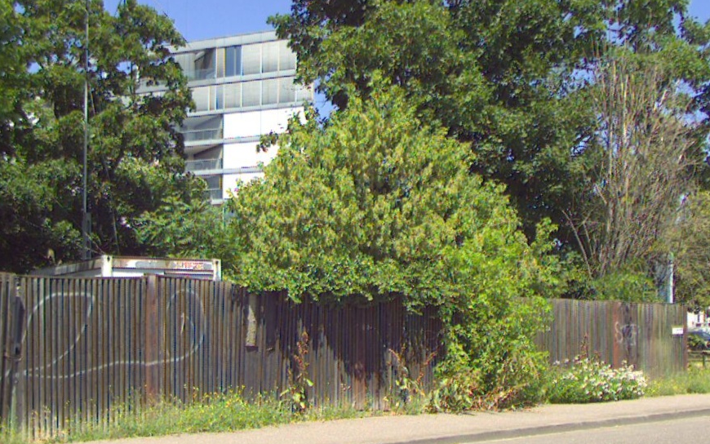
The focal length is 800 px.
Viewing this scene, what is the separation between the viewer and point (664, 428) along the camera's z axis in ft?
40.4

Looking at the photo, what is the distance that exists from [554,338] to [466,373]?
383 centimetres

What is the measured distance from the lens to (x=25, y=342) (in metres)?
9.41

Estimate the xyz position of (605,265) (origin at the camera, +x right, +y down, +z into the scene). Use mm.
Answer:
(6325, 1126, 21590)

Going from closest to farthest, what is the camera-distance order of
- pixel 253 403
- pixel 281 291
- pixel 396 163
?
pixel 253 403 → pixel 281 291 → pixel 396 163

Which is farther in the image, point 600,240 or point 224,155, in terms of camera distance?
point 224,155

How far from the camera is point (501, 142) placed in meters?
23.1

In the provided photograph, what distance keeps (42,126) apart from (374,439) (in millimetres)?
25457

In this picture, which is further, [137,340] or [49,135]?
[49,135]

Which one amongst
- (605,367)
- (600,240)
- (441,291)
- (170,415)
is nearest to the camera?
(170,415)

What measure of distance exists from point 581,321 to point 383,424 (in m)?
8.55

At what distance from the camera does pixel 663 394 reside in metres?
17.0

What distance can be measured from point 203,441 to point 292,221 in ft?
37.1

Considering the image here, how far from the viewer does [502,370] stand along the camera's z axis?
14.5 meters

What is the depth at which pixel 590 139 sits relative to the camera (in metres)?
23.3

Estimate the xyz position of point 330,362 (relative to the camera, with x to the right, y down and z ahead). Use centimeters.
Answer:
(-40, 222, 1307)

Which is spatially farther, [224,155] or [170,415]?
[224,155]

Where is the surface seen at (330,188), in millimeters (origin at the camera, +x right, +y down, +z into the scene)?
(-544, -673, 17063)

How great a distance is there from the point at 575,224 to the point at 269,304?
42.4 ft

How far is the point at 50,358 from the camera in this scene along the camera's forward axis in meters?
9.67

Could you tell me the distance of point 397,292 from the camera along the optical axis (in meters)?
14.0

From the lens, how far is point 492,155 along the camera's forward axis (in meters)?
21.7

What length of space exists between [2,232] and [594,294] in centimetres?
1990
